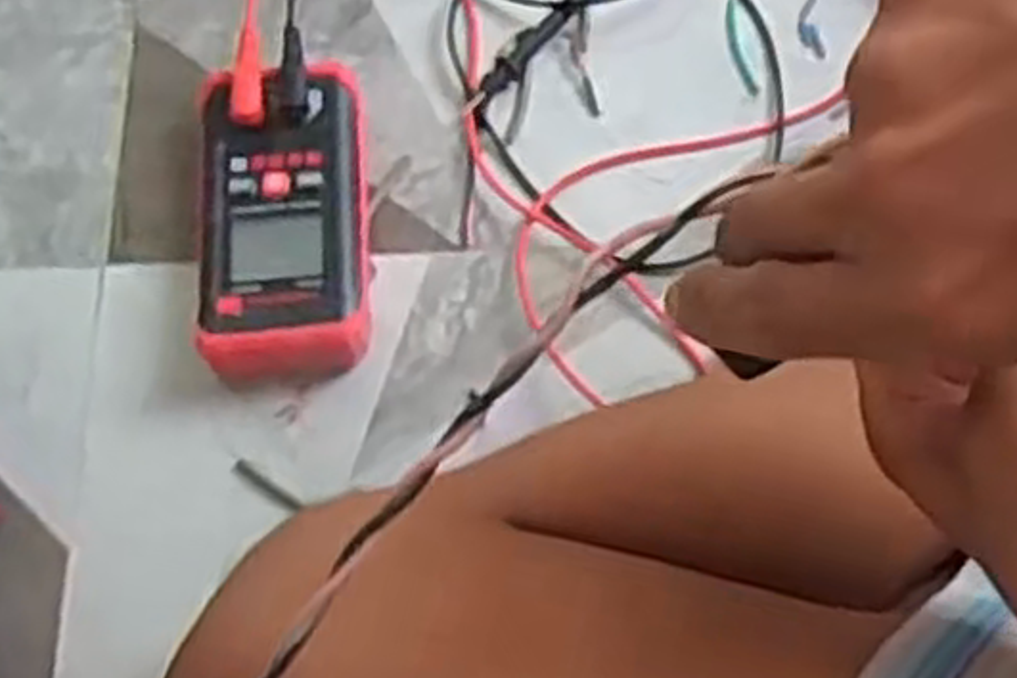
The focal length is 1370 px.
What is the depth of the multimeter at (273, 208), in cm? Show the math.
Endpoints: (288, 31), (288, 380)
Real span ~ 13.3 cm
Span in pixels = 380 - 31 = 349 px
Depth = focal length * real span / span in pixels = 1370 * 13.3 / 349 = 52.2 cm
